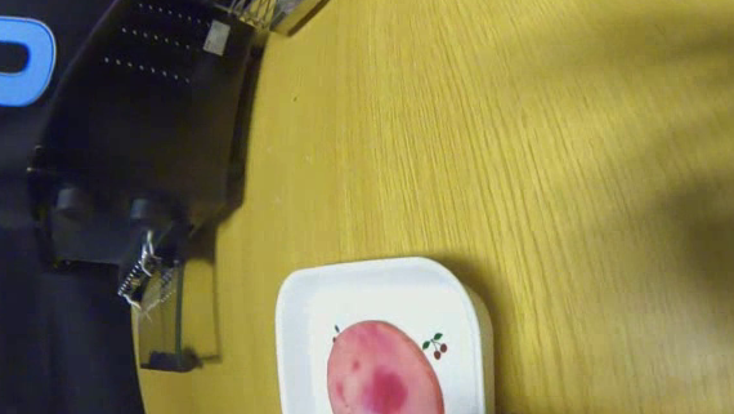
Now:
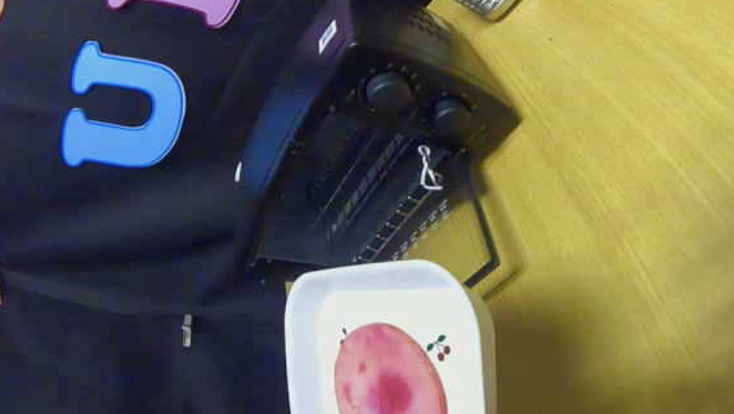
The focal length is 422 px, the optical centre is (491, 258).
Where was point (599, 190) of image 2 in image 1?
[251, 316]
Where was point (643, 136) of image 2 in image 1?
hidden
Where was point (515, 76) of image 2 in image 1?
[248, 125]
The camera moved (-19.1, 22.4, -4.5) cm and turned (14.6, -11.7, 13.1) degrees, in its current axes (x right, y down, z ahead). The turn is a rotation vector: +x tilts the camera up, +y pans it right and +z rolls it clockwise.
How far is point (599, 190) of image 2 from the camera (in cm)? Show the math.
In image 1: (251, 316)
Lens distortion: too large to triangulate
Estimated depth ≈ 33.5 cm
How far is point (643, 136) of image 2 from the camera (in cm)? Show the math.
In image 1: hidden, so can't triangulate
Estimated depth ≈ 31.0 cm
